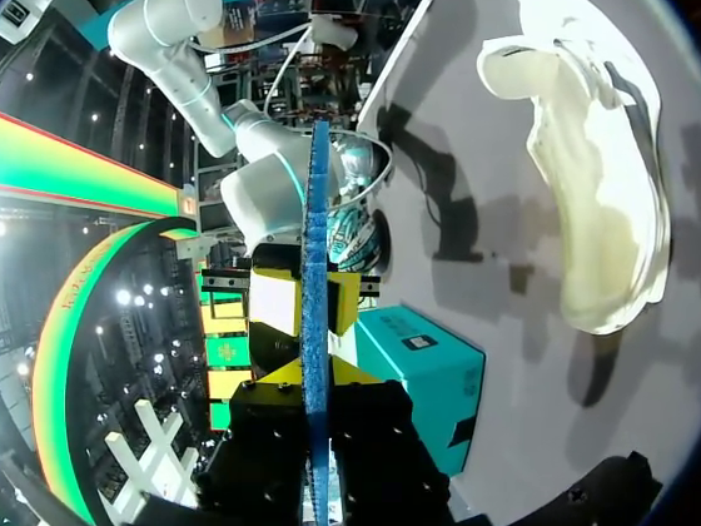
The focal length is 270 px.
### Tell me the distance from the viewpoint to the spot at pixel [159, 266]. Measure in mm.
5005 mm

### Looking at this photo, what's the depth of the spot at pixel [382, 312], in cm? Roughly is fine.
66 cm

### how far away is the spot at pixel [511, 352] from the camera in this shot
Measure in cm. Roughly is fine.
30 cm

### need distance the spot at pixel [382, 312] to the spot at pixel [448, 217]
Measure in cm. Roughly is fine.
31 cm

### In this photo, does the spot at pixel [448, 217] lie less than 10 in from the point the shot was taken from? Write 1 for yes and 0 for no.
0

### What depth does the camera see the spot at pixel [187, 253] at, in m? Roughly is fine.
5.98 m

